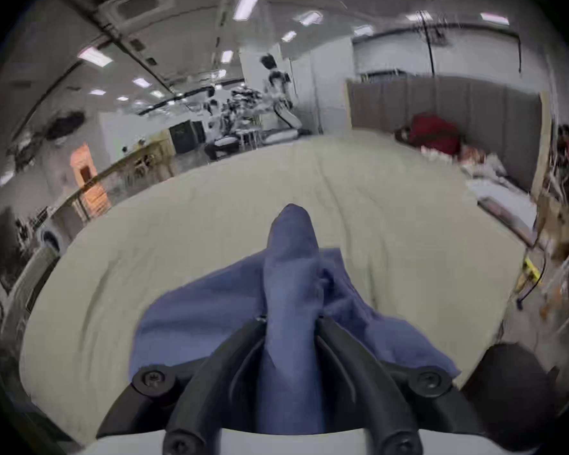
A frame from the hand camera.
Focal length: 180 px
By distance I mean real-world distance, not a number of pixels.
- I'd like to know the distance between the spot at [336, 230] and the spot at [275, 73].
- 251.4cm
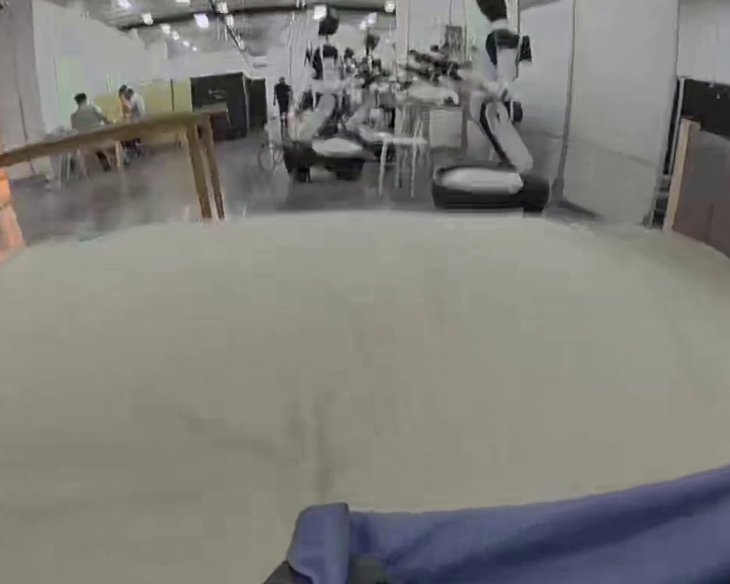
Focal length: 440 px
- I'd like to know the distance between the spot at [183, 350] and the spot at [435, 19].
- 606.7cm
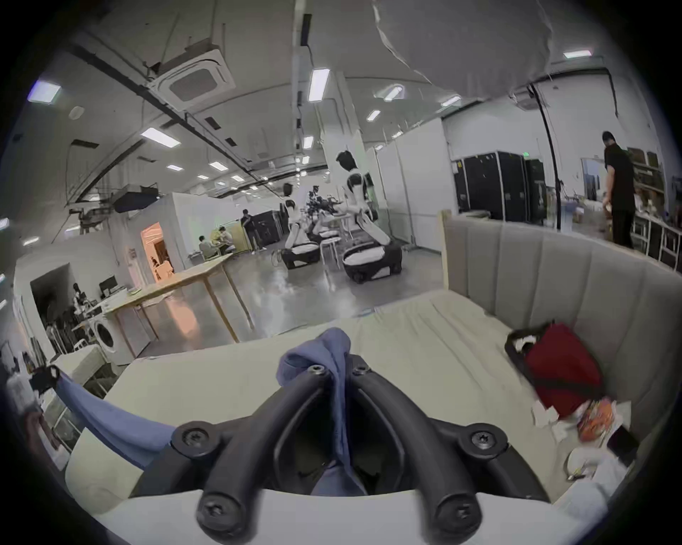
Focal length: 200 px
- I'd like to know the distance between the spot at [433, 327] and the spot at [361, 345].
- 27.5cm
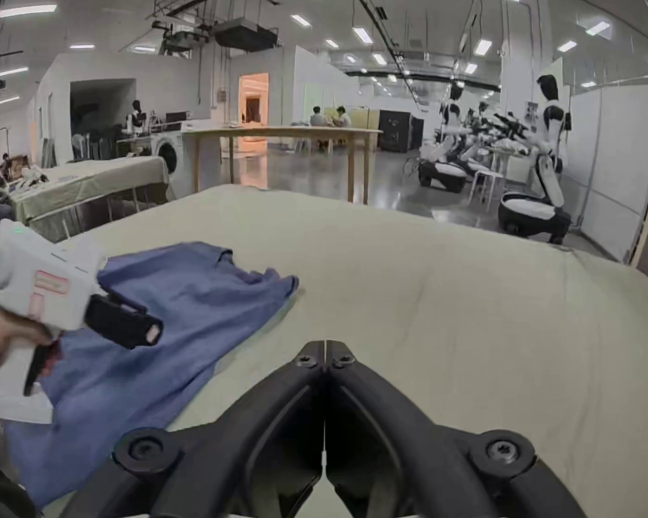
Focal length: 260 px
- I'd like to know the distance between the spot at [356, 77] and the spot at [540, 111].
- 679.5cm
